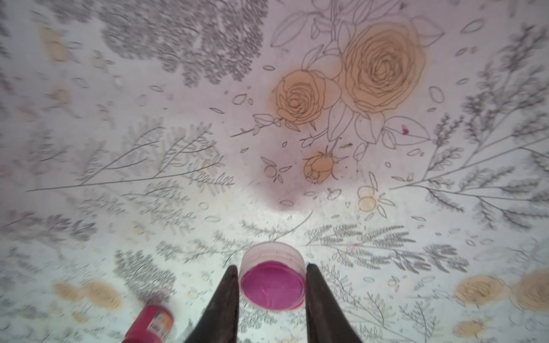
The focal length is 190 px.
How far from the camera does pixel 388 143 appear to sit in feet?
0.34

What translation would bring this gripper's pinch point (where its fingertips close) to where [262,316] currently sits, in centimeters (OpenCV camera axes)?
(-0.9, 7.2, 7.5)

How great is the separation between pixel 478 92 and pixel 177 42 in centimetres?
14.5

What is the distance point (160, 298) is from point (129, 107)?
0.489ft

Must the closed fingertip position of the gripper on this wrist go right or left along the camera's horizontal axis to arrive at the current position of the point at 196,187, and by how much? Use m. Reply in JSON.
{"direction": "left", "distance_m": 0.048}

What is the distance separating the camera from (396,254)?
0.411ft

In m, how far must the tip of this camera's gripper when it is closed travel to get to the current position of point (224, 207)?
0.05

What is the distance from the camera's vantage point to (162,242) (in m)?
0.14

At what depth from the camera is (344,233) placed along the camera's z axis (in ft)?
0.41

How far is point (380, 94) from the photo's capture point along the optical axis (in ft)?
0.32

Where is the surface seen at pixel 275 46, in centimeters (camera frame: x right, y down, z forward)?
(0.2, -5.4, 9.1)

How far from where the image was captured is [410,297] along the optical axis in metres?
0.14

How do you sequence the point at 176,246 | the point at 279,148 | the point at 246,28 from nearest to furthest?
the point at 246,28 < the point at 279,148 < the point at 176,246

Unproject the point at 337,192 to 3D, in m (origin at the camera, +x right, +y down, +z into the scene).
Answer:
(0.040, 0.013, 0.116)

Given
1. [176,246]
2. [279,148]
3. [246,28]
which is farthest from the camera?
[176,246]

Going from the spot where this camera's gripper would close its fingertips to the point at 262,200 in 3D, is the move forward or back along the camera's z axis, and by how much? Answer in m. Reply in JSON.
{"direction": "forward", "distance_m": 0.031}

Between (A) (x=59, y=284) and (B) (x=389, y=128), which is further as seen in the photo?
(A) (x=59, y=284)

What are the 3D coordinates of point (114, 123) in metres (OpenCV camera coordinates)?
(-0.085, -0.023, 0.103)

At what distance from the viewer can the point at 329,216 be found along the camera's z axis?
0.400 ft

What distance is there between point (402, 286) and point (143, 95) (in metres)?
0.20

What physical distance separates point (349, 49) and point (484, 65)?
61mm

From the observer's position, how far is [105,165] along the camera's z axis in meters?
0.11

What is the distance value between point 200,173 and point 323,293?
0.09 meters

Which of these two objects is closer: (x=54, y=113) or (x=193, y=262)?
(x=54, y=113)

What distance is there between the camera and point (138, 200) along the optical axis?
0.407ft

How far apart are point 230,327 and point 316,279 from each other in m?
0.04
